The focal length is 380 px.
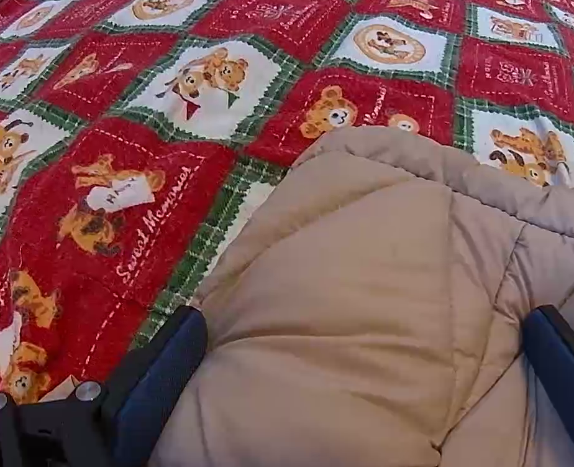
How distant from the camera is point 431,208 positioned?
0.369 ft

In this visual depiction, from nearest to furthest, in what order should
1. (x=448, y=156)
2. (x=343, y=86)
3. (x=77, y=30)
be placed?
(x=448, y=156) < (x=343, y=86) < (x=77, y=30)

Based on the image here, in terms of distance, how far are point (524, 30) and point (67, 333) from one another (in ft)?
1.270

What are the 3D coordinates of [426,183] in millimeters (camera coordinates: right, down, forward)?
(45, -16, 119)

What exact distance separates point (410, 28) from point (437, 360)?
25.0 centimetres

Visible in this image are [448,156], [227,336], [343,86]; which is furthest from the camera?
[343,86]

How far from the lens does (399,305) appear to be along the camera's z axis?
9.4 centimetres

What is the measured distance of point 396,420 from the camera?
79 millimetres

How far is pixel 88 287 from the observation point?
0.129 meters

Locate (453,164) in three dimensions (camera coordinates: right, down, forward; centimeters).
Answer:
(5.9, -2.4, 12.6)

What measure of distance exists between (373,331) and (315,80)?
0.162 m

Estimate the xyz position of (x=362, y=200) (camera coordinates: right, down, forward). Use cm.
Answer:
(2.3, -1.0, 11.6)

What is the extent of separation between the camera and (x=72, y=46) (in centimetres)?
23.9

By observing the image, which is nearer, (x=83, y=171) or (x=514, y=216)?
(x=514, y=216)

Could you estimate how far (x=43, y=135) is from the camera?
177 mm

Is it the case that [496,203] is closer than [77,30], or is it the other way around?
[496,203]

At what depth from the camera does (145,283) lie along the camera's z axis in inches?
5.28

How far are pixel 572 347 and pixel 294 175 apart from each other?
102 mm

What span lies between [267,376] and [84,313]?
3.06 inches

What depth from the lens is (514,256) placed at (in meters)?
0.106

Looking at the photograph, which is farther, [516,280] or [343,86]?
[343,86]

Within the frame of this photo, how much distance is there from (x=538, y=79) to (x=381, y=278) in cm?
22.0

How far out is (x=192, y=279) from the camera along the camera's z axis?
0.138 m
